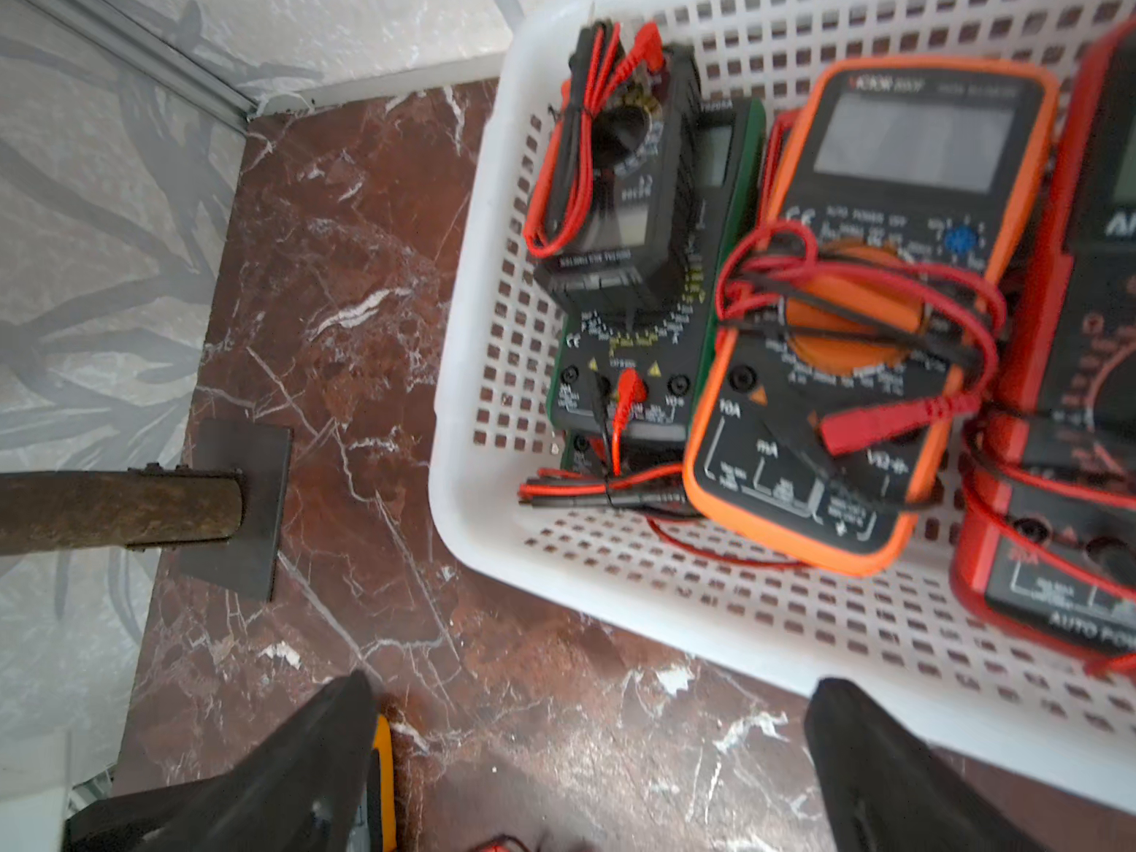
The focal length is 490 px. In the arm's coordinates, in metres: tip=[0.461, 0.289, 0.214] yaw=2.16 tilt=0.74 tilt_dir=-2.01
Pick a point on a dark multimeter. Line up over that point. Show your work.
Dark multimeter: pixel (921, 138)
Spot straight below the gripper: (705, 599)
Offset right in the picture: about 0.081 m
Offset up in the picture: about 0.152 m
Picture right, in the arm's axes = (cos(yaw), sin(yaw)) = (cos(2.16), sin(2.16)) = (-0.556, 0.831)
Picture up, in the arm's axes = (-sin(yaw), cos(yaw)) = (-0.831, -0.556)
Move = offset right * picture right + offset up * picture up = 0.081 * (-0.556, 0.831) + 0.152 * (-0.831, -0.556) = (-0.171, -0.017) m
Target = tip + move = (0.461, 0.289) + (-0.171, -0.017) = (0.290, 0.272) m
Length of the move = sqrt((-0.171)^2 + (-0.017)^2) = 0.172 m
Already lined up (within 0.02 m)? 0.172 >= 0.02, so no
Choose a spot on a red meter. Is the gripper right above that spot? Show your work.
Red meter: pixel (1131, 546)
Spot straight below the gripper: (705, 599)
Offset right in the picture: about 0.128 m
Offset up in the picture: about 0.023 m
Picture right, in the arm's axes = (cos(yaw), sin(yaw)) = (cos(2.16), sin(2.16)) = (-0.556, 0.831)
Picture up, in the arm's axes = (-sin(yaw), cos(yaw)) = (-0.831, -0.556)
Move = offset right * picture right + offset up * picture up = 0.128 * (-0.556, 0.831) + 0.023 * (-0.831, -0.556) = (-0.090, 0.094) m
Target = tip + move = (0.461, 0.289) + (-0.090, 0.094) = (0.371, 0.383) m
Length of the move = sqrt((-0.090)^2 + 0.094^2) = 0.130 m
Lined up (within 0.02 m)? 0.130 >= 0.02, so no
